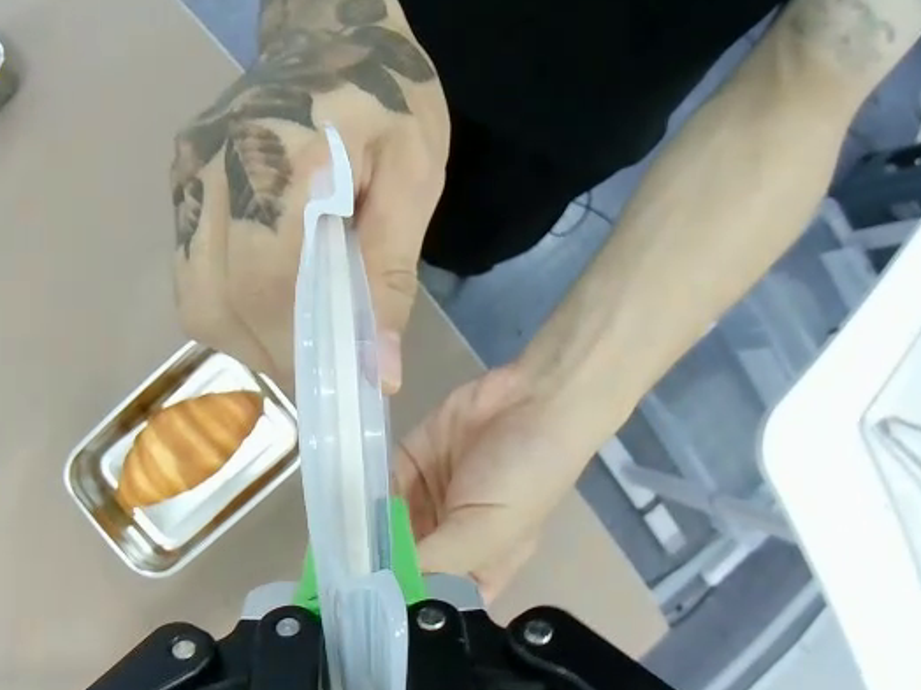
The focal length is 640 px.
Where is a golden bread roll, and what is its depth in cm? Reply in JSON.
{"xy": [188, 441], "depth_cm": 48.9}
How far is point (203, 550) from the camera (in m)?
0.494
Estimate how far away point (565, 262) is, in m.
1.450
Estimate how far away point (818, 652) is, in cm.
137.5
